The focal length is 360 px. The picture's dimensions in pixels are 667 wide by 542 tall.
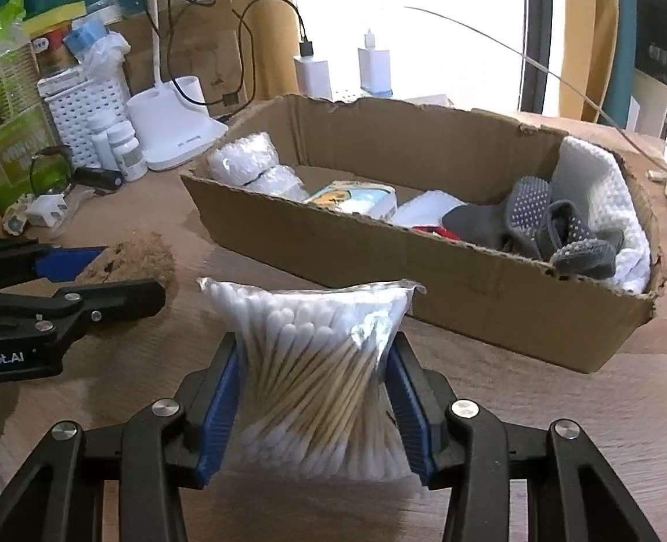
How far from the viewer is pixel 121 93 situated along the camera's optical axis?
1.080ft

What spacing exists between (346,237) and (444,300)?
0.177ft

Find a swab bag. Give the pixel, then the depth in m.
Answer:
[312,378], 0.108 m

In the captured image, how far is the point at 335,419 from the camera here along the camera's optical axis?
0.110 metres

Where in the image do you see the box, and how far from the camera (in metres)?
(435, 285), 0.154 metres

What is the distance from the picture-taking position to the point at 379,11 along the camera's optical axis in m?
0.964

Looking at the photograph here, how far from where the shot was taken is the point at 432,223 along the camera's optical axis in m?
0.223

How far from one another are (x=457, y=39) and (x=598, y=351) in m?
1.257

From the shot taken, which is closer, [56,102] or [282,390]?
[282,390]

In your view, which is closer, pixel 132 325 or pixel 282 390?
pixel 282 390

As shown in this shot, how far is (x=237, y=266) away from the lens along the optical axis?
231 mm

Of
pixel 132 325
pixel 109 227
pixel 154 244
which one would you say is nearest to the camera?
pixel 154 244

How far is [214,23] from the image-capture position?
1.145ft

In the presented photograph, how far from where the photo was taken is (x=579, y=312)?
0.393 ft

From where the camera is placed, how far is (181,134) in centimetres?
36.5

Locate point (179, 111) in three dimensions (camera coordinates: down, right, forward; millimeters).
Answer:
(-180, -174, 351)

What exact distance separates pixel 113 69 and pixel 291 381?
0.401 m

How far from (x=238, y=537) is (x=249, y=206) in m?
0.158

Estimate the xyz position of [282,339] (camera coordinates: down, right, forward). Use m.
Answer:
(0.021, -0.015, 0.106)
